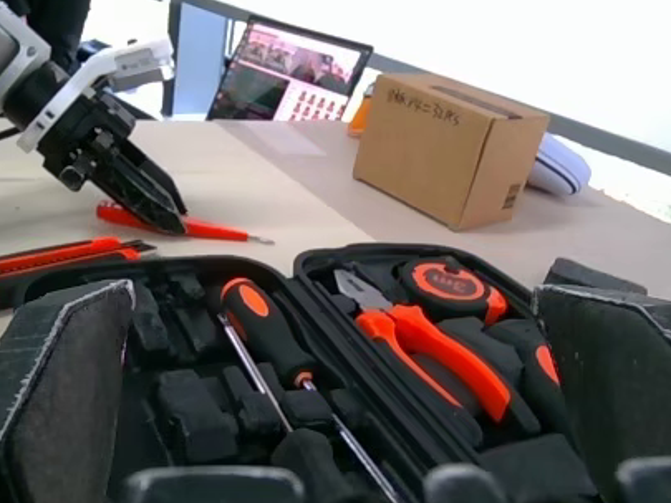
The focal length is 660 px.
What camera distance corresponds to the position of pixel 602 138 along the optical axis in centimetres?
86.4

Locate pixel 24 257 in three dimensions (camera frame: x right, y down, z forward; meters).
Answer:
(-0.172, 0.003, 0.351)

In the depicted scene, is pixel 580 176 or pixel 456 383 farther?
pixel 580 176

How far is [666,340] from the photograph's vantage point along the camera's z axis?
0.237ft

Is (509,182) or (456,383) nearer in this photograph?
(456,383)

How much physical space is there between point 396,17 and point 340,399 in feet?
2.894

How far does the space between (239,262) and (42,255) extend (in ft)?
0.364

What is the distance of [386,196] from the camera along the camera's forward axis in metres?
0.644

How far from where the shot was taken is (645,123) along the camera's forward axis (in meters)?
0.834

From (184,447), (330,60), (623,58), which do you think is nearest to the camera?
(184,447)

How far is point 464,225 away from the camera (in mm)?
589

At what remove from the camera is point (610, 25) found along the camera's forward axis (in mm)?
848

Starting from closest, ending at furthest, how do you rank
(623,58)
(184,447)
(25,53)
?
1. (184,447)
2. (25,53)
3. (623,58)

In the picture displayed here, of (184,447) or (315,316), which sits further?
(315,316)

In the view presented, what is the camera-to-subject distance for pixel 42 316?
2.84 inches

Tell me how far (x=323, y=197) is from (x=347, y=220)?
0.190ft

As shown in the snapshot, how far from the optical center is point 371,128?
2.040 ft

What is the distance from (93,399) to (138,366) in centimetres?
23.1

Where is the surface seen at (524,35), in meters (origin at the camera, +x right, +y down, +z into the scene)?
(0.253, -0.292, 0.914)

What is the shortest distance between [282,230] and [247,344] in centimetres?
21.1

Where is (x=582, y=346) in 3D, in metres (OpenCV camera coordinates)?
(0.033, 0.013, 0.090)

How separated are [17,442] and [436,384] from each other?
0.831 feet

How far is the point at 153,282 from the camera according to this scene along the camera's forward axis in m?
0.348
